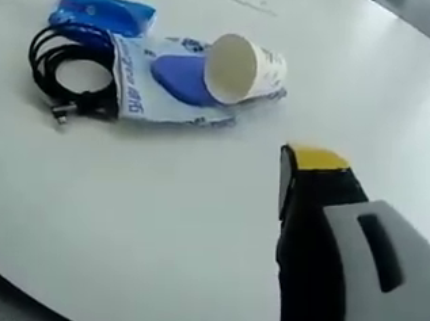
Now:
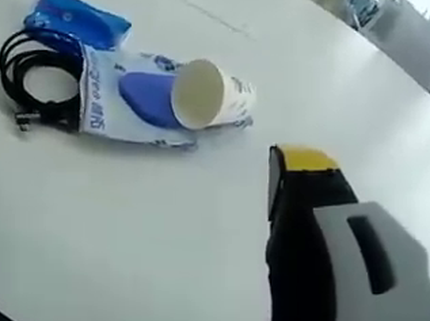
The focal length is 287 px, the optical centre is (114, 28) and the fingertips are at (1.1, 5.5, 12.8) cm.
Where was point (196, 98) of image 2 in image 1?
[229, 72]
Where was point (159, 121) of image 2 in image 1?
[194, 100]
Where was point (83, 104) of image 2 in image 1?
[119, 91]
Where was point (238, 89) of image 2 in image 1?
[269, 60]
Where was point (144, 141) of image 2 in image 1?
[183, 120]
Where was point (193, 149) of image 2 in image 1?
[232, 124]
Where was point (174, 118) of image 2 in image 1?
[209, 95]
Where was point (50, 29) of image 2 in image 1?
[76, 23]
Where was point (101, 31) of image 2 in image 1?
[126, 21]
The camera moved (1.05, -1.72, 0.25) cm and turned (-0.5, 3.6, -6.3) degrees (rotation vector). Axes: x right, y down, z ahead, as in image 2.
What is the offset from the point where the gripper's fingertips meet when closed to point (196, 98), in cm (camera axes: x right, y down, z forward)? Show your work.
Same point in image 1: (229, 72)
Lens distortion: small
With the camera's turn undone = (229, 72) rotated by (0.5, -3.6, 6.3) degrees = (203, 80)
Parallax in y = 80 - 98 = -18 px
Pixels from centre = 80 - 28 = 52 px
Depth = (focal length · move down - pixels from centre · move ahead) / parallax = (287 · (-1.72) - 52 · 0.25) / (-18) = (-493.64 - 13) / (-18) = -506.64 / (-18) = 28.1 cm
Right of the camera ≈ 8.4 cm
Down from the camera ≈ 7.3 cm
Offset = (right, down, depth) - fingertips = (8.4, 7.3, 28.1) - (1.1, 5.5, 12.8) = (7.3, 1.8, 15.3) cm
Between the fingers? no
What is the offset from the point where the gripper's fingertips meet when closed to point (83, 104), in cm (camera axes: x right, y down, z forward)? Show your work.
Same point in image 1: (119, 91)
Lens distortion: too large to triangulate
Depth by eye ≈ 25.7 cm
Right of the camera ≈ -2.9 cm
Down from the camera ≈ 7.1 cm
Offset = (right, down, depth) - fingertips = (-2.9, 7.1, 25.7) - (1.1, 5.5, 12.8) = (-4.0, 1.6, 12.9) cm
Between the fingers? no
